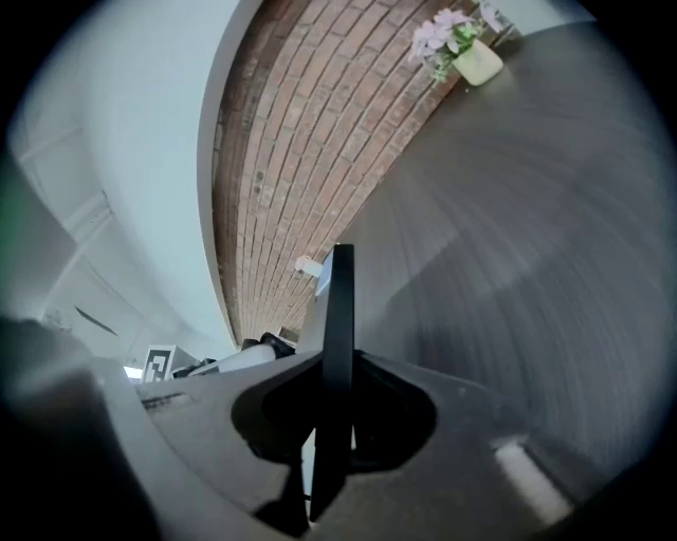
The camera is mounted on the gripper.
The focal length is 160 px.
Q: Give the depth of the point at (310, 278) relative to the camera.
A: 1.023 meters
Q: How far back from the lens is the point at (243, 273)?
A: 1.114 meters
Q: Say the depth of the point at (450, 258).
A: 0.156 meters
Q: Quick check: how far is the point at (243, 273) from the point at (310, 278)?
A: 0.552 meters
